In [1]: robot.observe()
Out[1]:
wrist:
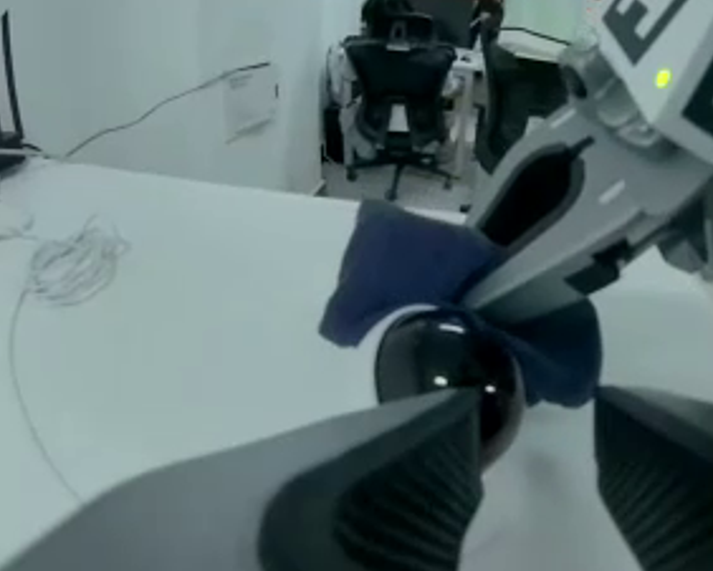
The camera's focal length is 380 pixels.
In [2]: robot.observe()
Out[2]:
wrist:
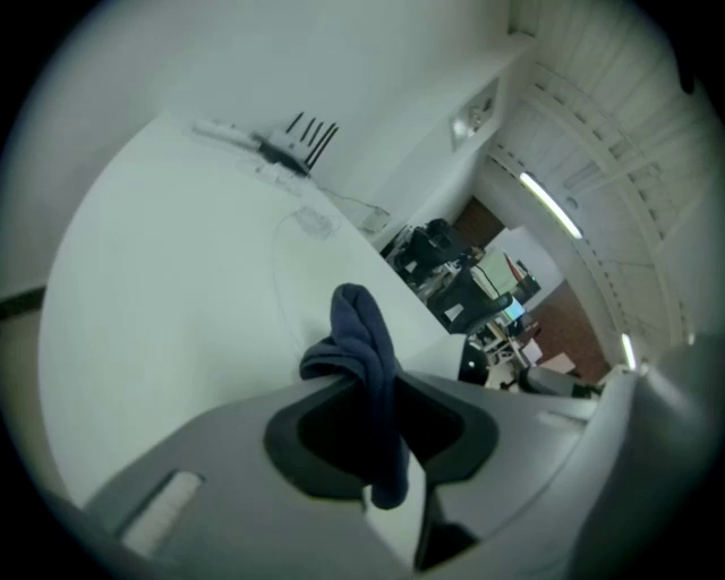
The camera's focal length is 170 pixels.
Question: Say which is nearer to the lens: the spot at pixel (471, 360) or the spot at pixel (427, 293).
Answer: the spot at pixel (471, 360)

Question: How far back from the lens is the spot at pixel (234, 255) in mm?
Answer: about 163 mm

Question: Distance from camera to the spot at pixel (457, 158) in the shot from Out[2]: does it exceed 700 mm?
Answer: yes

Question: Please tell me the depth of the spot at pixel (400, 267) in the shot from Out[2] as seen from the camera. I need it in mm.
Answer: about 2051 mm

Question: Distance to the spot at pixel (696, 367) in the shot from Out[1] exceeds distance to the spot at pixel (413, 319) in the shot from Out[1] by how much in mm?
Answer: about 75 mm

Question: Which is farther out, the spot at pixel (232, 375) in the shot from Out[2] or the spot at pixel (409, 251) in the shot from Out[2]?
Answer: the spot at pixel (409, 251) in the shot from Out[2]

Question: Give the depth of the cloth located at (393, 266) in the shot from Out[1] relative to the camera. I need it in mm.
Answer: about 170 mm

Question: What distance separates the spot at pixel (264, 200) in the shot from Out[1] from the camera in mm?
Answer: about 464 mm

